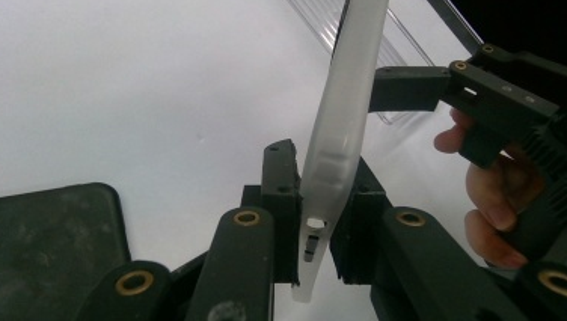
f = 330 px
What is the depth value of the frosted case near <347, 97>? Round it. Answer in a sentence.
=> I'd estimate 8 cm.
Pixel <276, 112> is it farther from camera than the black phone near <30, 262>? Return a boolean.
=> true
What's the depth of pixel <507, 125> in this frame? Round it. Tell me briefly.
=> Estimated at 15 cm.
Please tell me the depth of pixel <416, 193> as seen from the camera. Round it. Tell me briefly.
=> 31 cm, roughly.
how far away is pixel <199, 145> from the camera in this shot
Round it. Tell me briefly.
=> 23 cm, roughly.
